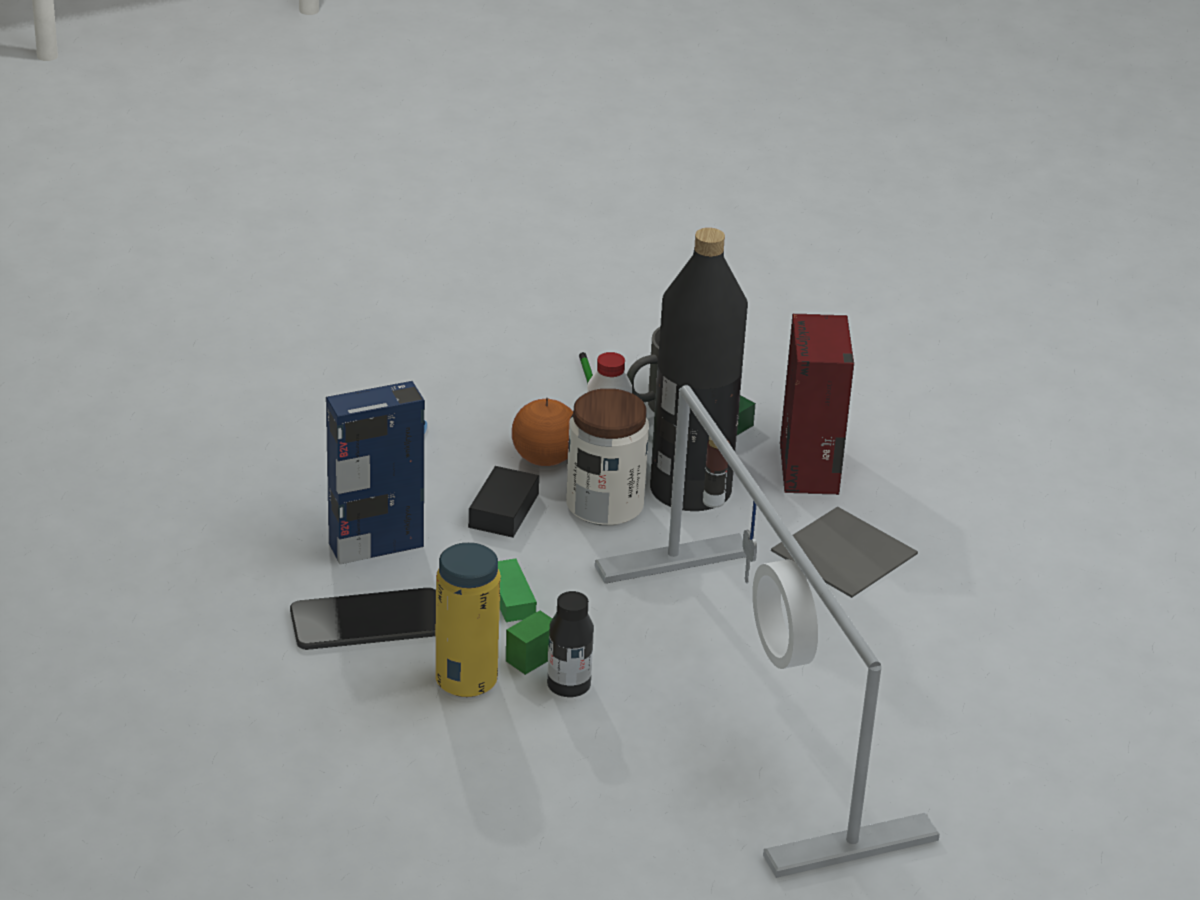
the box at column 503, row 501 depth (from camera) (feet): 9
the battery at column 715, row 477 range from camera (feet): 8
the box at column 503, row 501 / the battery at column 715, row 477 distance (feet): 1
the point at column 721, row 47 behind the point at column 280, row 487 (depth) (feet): 3
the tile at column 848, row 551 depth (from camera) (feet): 9
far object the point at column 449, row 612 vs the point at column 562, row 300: point at column 562, row 300
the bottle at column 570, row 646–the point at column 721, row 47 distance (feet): 5
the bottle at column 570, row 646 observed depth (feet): 8
